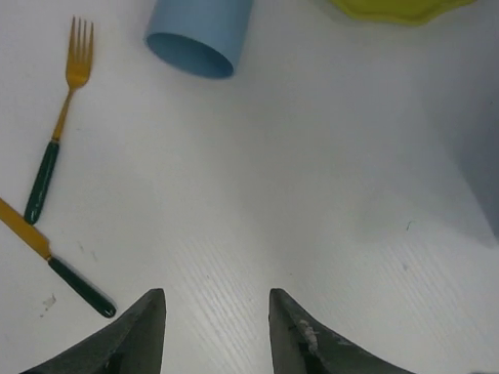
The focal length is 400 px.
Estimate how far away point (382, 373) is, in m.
0.073
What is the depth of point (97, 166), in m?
0.379
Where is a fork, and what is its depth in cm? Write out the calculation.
Location: (79, 54)
Endpoints: (38, 218), (87, 21)
Span in pixels = sqrt((87 - 38)^2 + (218 - 21)^2) = 203 px
True span ≈ 18.9 cm
Distance from the camera = focal length * true span / span in pixels = 400 * 18.9 / 203 = 37.2 cm
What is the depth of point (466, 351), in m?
0.374
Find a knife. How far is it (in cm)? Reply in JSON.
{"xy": [29, 234], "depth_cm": 39.0}
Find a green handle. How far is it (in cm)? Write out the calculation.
Location: (43, 179)
Endpoints: (29, 222), (54, 141)
Span in pixels = sqrt((54 - 29)^2 + (222 - 141)^2) = 85 px
True span ≈ 8.2 cm
Distance from the camera = focal length * true span / span in pixels = 400 * 8.2 / 85 = 38.6 cm
